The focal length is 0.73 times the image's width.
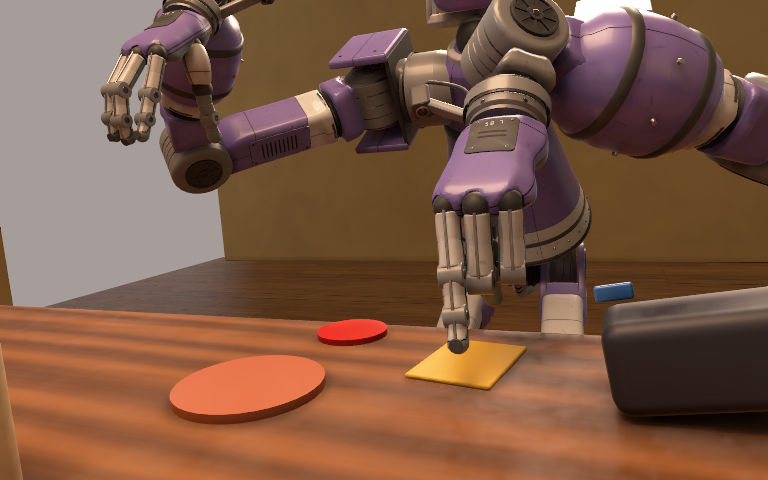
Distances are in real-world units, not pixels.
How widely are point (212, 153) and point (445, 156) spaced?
403.1 centimetres

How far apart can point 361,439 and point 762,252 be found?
4.576 metres

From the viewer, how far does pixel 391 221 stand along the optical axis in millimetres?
5028

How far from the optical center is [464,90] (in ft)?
1.530

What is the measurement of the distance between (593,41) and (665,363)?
26.7cm

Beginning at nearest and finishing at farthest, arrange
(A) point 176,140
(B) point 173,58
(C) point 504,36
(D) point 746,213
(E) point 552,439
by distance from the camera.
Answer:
(E) point 552,439 < (C) point 504,36 < (B) point 173,58 < (A) point 176,140 < (D) point 746,213

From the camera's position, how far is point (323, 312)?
11.349 feet

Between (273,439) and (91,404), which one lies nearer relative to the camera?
(273,439)

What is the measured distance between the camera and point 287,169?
535.2 centimetres

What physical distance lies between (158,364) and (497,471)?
0.952ft

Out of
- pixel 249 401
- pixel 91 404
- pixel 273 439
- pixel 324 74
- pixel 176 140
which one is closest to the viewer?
pixel 273 439

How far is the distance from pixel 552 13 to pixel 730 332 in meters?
0.279

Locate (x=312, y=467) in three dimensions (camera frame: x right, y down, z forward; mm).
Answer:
(-35, 110, 271)

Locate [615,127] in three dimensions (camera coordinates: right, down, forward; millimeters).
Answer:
(185, -90, 449)

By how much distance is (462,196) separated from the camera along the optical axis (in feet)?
1.148

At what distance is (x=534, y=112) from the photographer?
0.402 m

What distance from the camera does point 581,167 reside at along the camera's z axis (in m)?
4.358

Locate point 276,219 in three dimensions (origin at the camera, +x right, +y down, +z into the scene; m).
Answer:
(-1.050, -0.200, 5.483)

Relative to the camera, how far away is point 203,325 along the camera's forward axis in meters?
0.541

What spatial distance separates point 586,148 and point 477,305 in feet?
11.853

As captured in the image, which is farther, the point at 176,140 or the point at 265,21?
the point at 265,21

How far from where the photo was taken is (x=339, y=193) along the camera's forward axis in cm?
518.2

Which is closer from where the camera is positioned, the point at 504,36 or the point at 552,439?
the point at 552,439
